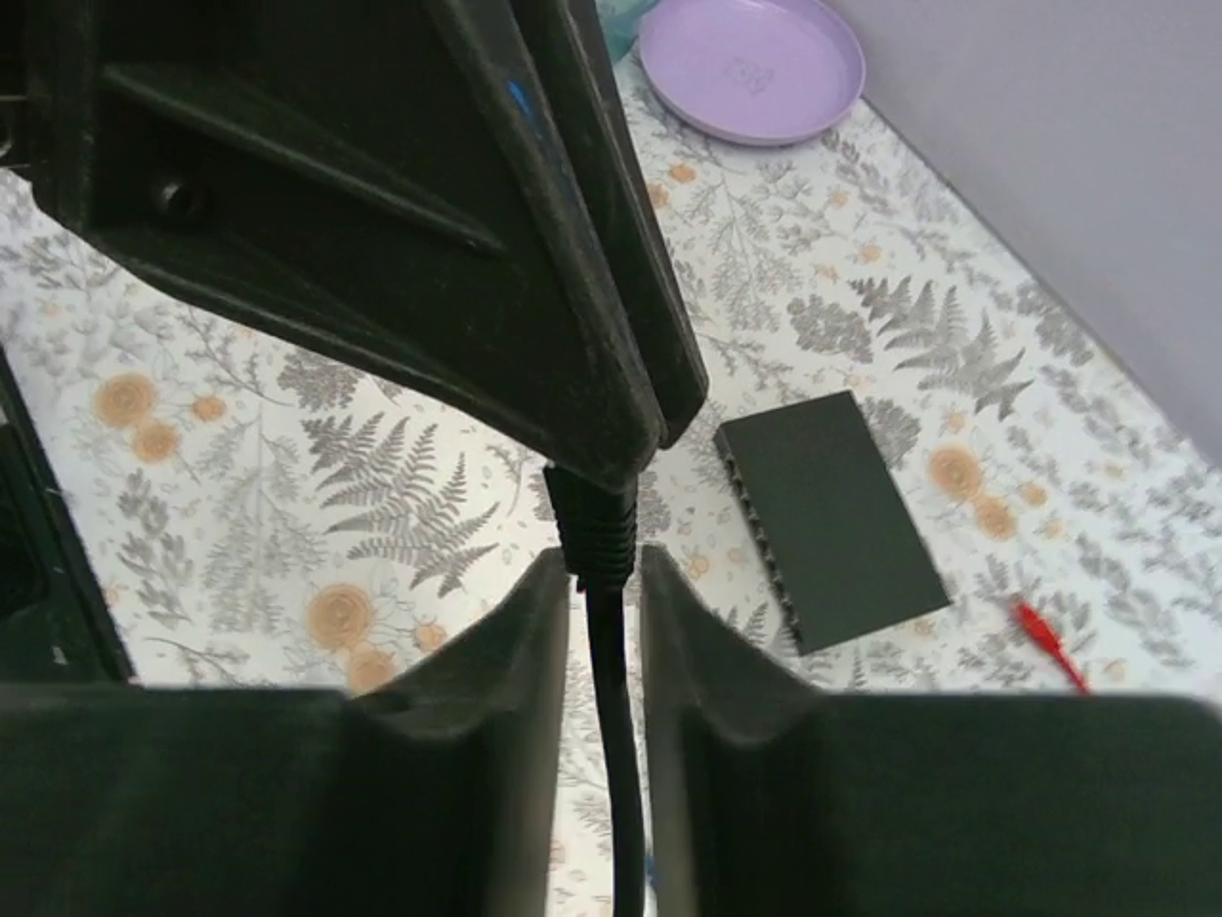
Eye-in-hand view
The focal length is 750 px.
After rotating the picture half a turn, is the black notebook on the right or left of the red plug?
right
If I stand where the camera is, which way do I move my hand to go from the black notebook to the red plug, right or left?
right
